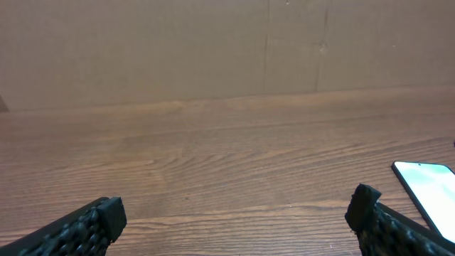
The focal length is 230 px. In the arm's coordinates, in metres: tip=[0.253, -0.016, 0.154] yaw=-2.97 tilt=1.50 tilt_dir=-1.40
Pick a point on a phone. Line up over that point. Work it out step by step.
Phone: at (427, 178)
Spot straight below the gripper: below the image
Offset right in the image ≈ 0.282 m
Offset up in the image ≈ 0.180 m
Image right, in the arm's axes = (cos(yaw), sin(yaw)) = (cos(-2.97), sin(-2.97)) = (-0.985, -0.171)
Image up, in the arm's axes = (-sin(yaw), cos(yaw)) = (0.171, -0.985)
Move = offset right × image right + offset up × image up = 0.282 × (-0.985, -0.171) + 0.180 × (0.171, -0.985) = (-0.247, -0.226) m
Target = tip + move = (0.253, -0.016) + (-0.247, -0.226) = (0.006, -0.242) m
Length of the move = √((-0.247)² + (-0.226)²) = 0.335 m
Lined up before moving (within 0.02 m)? 0.335 ≥ 0.02, so no
